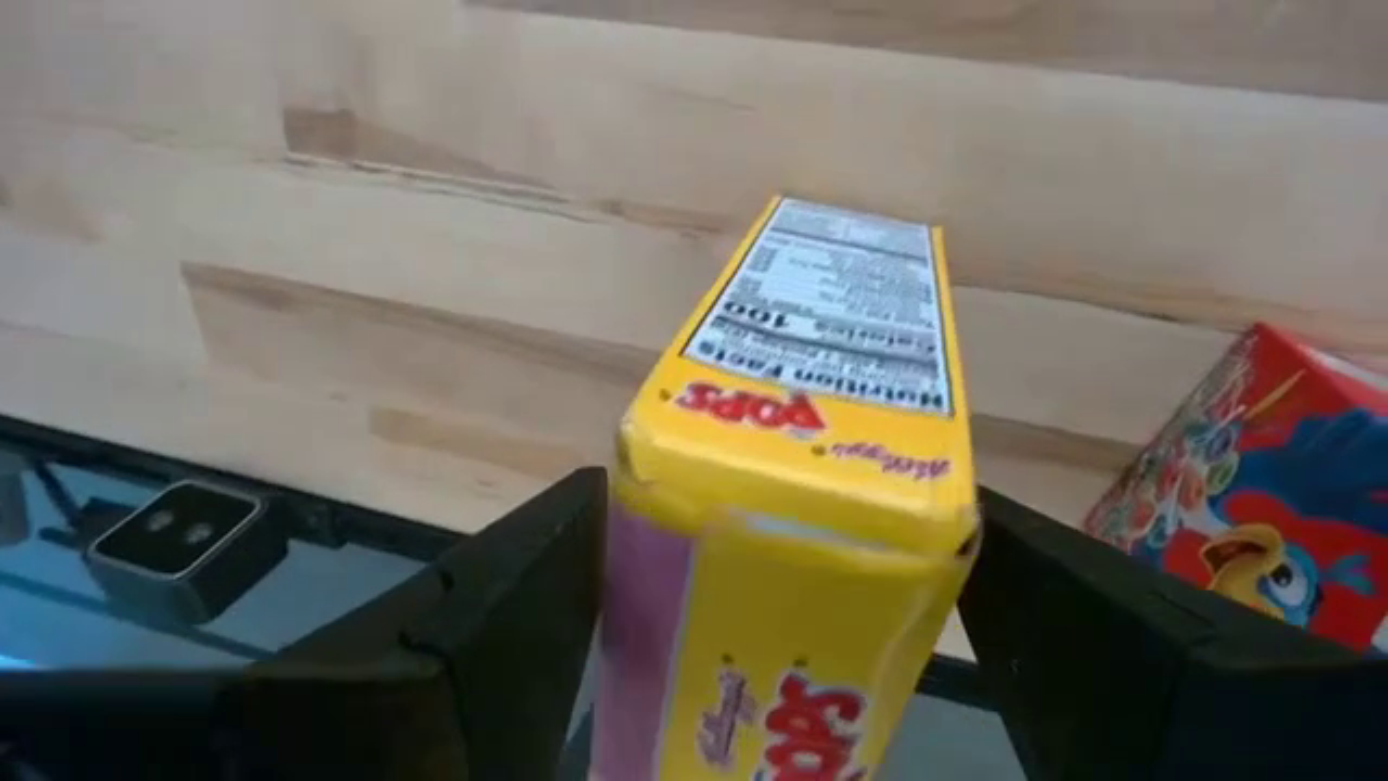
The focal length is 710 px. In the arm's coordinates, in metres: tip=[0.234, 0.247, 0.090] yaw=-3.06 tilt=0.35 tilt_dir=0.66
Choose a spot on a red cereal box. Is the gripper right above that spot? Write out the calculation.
Red cereal box: at (1256, 510)
Spot straight below the gripper: (773, 511)
Offset right in the image ≈ 0.091 m
Offset up in the image ≈ -0.023 m
Image right, in the arm's axes = (cos(yaw), sin(yaw)) = (cos(-3.06), sin(-3.06)) = (-0.997, -0.082)
Image up, in the arm's axes = (-sin(yaw), cos(yaw)) = (0.082, -0.997)
Move = offset right × image right + offset up × image up = 0.091 × (-0.997, -0.082) + (-0.023) × (0.082, -0.997) = (-0.093, 0.015) m
Target = tip + move = (0.234, 0.247) + (-0.093, 0.015) = (0.141, 0.262) m
Distance to move = √((-0.093)² + 0.015²) = 0.094 m
Lined up (within 0.02 m)? 0.094 ≥ 0.02, so no
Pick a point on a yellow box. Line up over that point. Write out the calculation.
Yellow box: at (814, 510)
Spot straight below the gripper: (773, 511)
Offset right in the image ≈ 0.009 m
Offset up in the image ≈ 0.023 m
Image right, in the arm's axes = (cos(yaw), sin(yaw)) = (cos(-3.06), sin(-3.06)) = (-0.997, -0.082)
Image up, in the arm's axes = (-sin(yaw), cos(yaw)) = (0.082, -0.997)
Move = offset right × image right + offset up × image up = 0.009 × (-0.997, -0.082) + 0.023 × (0.082, -0.997) = (-0.007, -0.024) m
Target = tip + move = (0.234, 0.247) + (-0.007, -0.024) = (0.227, 0.223) m
Distance to move = √((-0.007)² + (-0.024)²) = 0.025 m
Lined up before moving (within 0.02 m)? 0.025 ≥ 0.02, so no
